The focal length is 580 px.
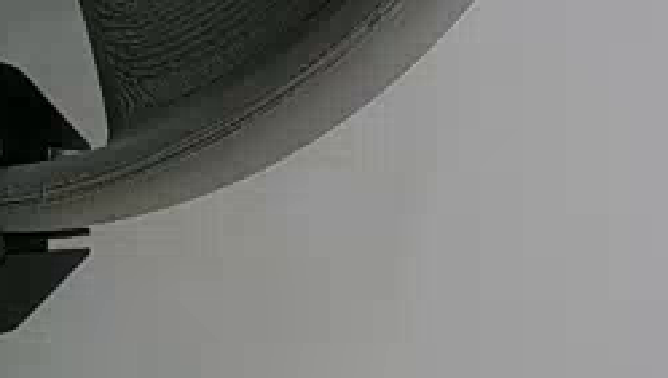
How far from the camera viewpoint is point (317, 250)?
0.228 meters

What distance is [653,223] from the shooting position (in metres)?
0.218

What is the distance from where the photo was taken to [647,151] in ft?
0.724

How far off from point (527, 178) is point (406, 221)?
4.9 cm

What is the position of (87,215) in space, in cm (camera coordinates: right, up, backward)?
(-4.8, -0.5, -11.2)

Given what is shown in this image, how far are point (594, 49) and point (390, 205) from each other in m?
0.099

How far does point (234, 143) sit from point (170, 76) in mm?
32

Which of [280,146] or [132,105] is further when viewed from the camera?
[132,105]

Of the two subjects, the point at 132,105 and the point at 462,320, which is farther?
the point at 462,320

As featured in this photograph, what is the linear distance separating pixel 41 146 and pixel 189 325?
0.382ft

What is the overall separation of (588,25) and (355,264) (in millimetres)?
129

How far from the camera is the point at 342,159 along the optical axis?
0.230m

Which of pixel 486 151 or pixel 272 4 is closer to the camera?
pixel 272 4

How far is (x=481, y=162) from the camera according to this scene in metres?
0.226

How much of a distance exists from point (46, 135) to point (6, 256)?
0.032 meters

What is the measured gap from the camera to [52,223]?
0.114 m

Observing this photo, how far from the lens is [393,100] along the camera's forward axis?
0.230m

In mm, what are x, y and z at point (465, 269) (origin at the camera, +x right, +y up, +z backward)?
(50, -31, -223)

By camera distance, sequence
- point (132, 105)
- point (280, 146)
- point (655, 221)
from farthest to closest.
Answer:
point (655, 221)
point (132, 105)
point (280, 146)

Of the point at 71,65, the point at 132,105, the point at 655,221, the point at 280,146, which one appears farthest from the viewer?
the point at 71,65

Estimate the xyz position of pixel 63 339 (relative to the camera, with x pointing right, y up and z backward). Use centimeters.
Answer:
(-11.2, -6.2, -23.4)

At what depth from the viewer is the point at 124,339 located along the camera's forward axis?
232 millimetres

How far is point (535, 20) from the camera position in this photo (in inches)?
8.98
